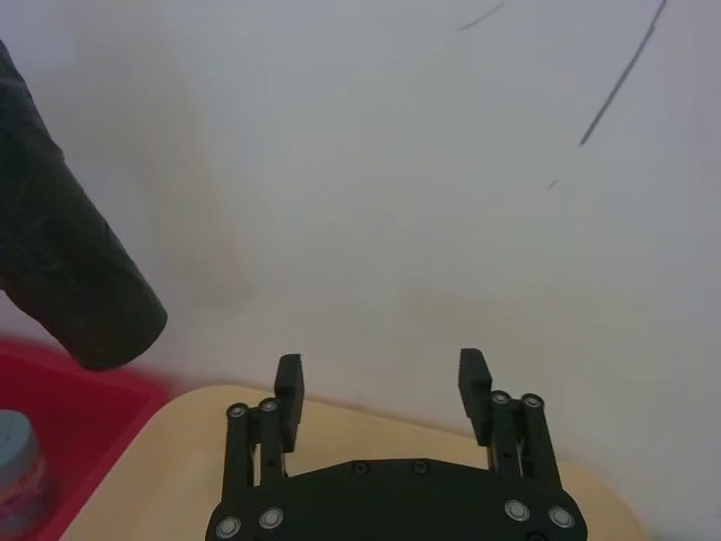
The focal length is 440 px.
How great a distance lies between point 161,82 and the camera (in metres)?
0.238

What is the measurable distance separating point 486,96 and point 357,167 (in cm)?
7.4

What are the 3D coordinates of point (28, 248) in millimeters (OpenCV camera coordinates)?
(-120, -8, 158)

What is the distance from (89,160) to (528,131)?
0.843 ft

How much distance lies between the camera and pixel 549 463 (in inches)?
4.84

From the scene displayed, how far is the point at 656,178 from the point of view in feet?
0.673

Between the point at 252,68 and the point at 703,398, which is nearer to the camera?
the point at 252,68

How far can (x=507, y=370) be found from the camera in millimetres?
282

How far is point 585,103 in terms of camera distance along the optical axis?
196 mm

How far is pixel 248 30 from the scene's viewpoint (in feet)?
0.701

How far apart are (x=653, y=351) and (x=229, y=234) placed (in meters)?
0.262

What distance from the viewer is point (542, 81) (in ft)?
0.640

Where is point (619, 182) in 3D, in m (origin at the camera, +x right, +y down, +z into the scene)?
(0.123, -0.042, 0.210)

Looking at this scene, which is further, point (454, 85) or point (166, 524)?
point (166, 524)

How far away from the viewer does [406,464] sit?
0.110 meters

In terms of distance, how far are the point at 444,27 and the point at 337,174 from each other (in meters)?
0.089

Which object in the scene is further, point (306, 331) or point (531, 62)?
point (306, 331)
